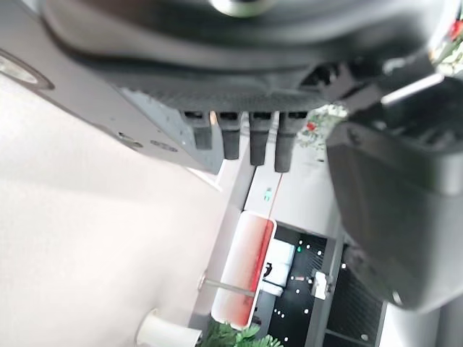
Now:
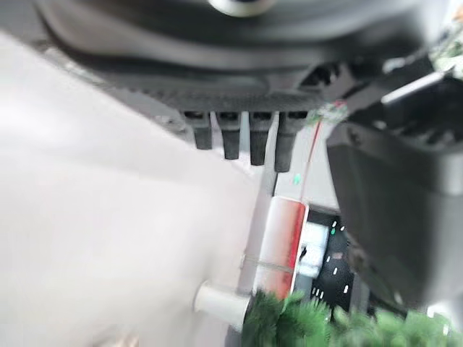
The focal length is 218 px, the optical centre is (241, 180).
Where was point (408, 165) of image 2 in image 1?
on the gripper
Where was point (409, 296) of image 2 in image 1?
on the gripper
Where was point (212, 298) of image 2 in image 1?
[160, 328]
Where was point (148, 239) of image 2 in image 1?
[83, 267]
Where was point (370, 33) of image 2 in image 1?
on the gripper
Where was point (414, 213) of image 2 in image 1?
on the gripper
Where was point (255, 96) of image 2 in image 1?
on the gripper
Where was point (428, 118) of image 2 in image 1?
on the gripper
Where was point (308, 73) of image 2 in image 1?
on the gripper
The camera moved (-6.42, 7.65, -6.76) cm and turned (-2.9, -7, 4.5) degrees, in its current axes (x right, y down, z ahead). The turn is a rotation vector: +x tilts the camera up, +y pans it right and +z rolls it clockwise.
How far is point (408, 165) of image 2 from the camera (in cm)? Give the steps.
Match in image 1: it moves with the camera, so can't triangulate
Depth ≈ 5.6 cm
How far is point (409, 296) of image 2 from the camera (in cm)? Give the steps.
Match in image 1: it moves with the camera, so can't triangulate
Depth ≈ 7.5 cm
